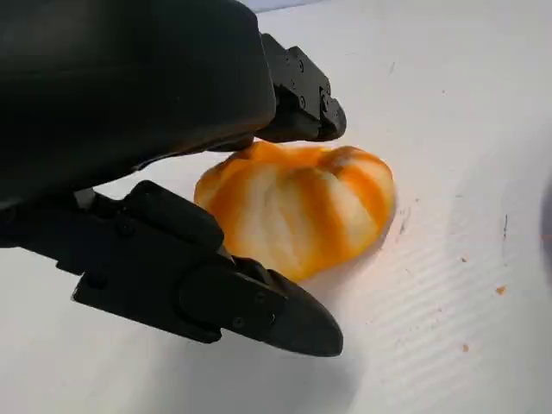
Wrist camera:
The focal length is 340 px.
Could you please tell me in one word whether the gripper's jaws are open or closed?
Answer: Open
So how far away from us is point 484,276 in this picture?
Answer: about 156 mm
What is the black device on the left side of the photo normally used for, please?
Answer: Gripping and picking up objects
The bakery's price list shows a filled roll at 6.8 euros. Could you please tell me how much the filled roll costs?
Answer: 6.8 euros
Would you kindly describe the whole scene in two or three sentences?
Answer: A black robotic gripper reaches in from the left over a pale surface. Near its fingers is a rounded, bread-like item with orange-brown and cream stripes. A few small orange and dark specks are scattered on the surface to the right, and the edge of a dark object shows at the far right.
